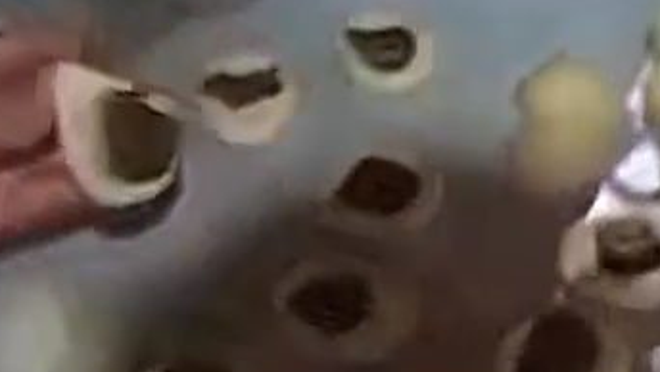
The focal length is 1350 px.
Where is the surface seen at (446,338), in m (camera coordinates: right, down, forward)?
(0.051, 0.067, 0.590)

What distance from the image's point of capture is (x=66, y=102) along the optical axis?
21.54 inches

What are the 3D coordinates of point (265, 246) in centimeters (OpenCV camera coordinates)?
(-2.9, 2.8, 62.9)

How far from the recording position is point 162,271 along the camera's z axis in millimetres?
629

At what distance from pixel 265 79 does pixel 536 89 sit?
13.9 cm

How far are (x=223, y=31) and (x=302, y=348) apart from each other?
0.726 feet

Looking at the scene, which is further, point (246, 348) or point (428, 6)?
point (428, 6)

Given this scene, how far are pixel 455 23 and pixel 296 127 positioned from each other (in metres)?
0.131

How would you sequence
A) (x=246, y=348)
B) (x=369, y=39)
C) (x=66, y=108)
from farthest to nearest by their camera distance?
1. (x=369, y=39)
2. (x=246, y=348)
3. (x=66, y=108)

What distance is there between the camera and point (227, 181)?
0.643m

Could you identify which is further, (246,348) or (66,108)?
(246,348)

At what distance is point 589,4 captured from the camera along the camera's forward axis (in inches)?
28.17

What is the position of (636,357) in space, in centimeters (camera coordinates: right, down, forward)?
(13.0, 7.3, 56.8)

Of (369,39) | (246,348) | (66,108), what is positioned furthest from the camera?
(369,39)

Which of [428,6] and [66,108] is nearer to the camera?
[66,108]

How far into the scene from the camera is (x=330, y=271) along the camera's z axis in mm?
612

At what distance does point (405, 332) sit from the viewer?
1.949ft

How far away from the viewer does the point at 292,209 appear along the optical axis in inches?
24.97

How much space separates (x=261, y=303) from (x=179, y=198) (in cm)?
6.5

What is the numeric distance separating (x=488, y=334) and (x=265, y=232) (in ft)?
0.380

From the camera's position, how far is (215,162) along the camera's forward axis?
2.121ft

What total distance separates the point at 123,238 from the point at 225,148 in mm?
63

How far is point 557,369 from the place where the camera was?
0.565m
